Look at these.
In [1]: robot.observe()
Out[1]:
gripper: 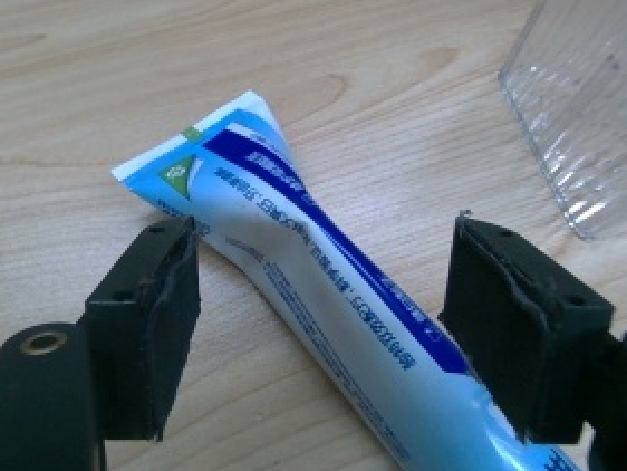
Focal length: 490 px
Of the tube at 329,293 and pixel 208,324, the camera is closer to the tube at 329,293.
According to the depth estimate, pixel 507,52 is 0.212 metres from the camera.
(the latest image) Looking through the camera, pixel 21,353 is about 0.062 metres away.
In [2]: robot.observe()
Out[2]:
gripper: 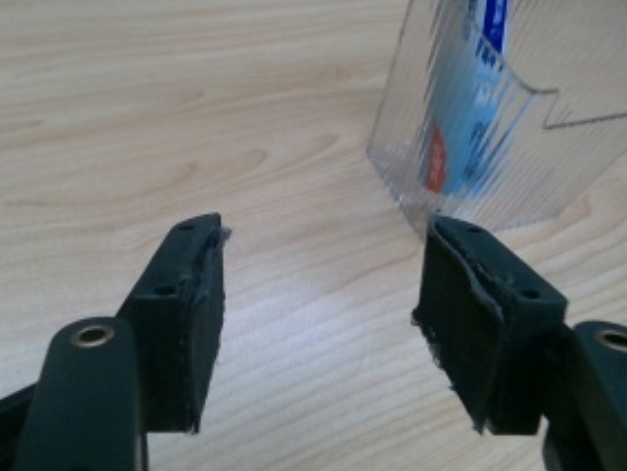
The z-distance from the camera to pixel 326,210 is 0.270 metres.
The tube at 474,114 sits 0.208 metres from the camera.
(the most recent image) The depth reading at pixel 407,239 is 0.268 metres.
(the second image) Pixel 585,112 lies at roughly 0.278 metres from the camera.
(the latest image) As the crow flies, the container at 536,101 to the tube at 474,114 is 0.028 metres.
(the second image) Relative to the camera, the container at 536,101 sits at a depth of 0.185 metres.
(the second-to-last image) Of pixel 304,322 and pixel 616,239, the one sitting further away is pixel 616,239.
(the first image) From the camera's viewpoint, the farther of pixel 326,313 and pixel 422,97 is pixel 422,97.
